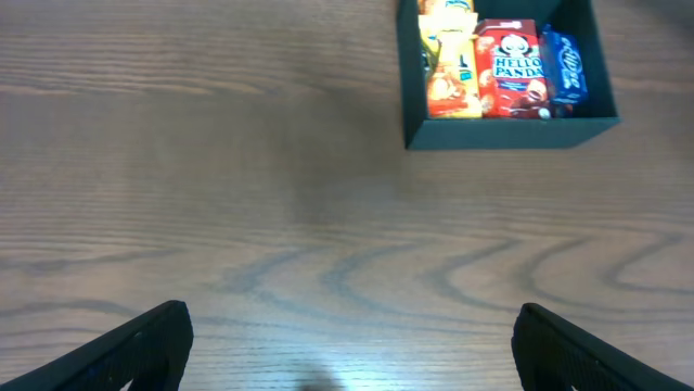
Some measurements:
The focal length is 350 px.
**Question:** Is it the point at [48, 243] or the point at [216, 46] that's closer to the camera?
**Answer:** the point at [48, 243]

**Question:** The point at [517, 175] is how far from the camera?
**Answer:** 405 mm

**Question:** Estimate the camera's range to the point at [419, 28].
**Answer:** 363 mm

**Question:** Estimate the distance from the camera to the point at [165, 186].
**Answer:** 381 mm

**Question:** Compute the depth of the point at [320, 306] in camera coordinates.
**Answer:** 360 mm

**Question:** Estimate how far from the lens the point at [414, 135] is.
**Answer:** 365 mm

